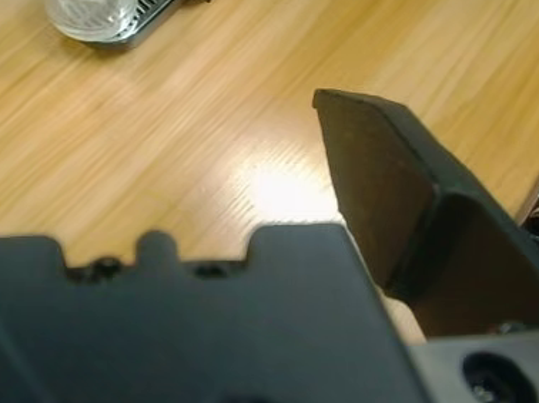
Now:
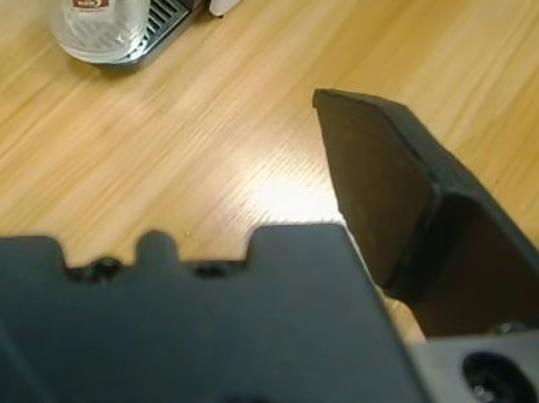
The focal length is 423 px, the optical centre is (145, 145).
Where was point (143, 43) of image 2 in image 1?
[133, 23]
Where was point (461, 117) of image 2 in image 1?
[435, 99]
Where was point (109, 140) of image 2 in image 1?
[99, 116]
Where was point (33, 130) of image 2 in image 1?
[27, 105]
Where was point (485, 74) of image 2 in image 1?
[460, 59]
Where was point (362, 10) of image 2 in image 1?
out of view
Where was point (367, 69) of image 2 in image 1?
[347, 52]
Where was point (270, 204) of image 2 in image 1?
[252, 178]
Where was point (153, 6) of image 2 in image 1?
out of view
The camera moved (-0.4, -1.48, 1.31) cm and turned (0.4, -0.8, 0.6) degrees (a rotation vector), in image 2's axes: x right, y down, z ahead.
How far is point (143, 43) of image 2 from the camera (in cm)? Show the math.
Match in image 1: (133, 23)
Lens distortion: small
With the camera's turn undone = (133, 23) rotated by (-0.4, 0.8, -0.6) degrees = (138, 26)
Shift in y = 26 - 43 = -17 px
Pixels from centre = 26 - 145 = -119 px
Depth = (focal length × move down - pixels from centre × move ahead) / shift = (423 × (-1.48) - (-119) × 1.31) / (-17) = (-626.04 - (-155.89)) / (-17) = -470.15 / (-17) = 27.7 cm
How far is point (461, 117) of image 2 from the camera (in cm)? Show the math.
Match in image 1: (435, 99)
Lens distortion: small
With the camera's turn undone = (435, 99) rotated by (-0.4, 0.8, -0.6) degrees = (443, 98)
Shift in y = 98 - 117 = -19 px
Pixels from centre = 98 - 145 = -47 px
Depth = (focal length × move down - pixels from centre × move ahead) / shift = (423 × (-1.48) - (-47) × 1.31) / (-19) = (-626.04 - (-61.57)) / (-19) = -564.47 / (-19) = 29.7 cm
